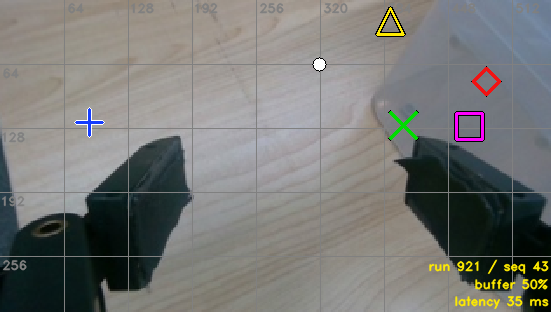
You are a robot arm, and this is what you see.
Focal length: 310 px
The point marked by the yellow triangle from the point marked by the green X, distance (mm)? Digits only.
119
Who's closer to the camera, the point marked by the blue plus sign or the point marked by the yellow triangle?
point marked by the blue plus sign
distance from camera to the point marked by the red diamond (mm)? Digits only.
142
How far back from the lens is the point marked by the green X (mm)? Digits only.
205
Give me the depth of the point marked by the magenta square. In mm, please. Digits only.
159
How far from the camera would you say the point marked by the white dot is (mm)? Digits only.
241
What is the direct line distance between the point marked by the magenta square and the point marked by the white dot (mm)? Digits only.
120
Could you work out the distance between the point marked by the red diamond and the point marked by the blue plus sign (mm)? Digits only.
223
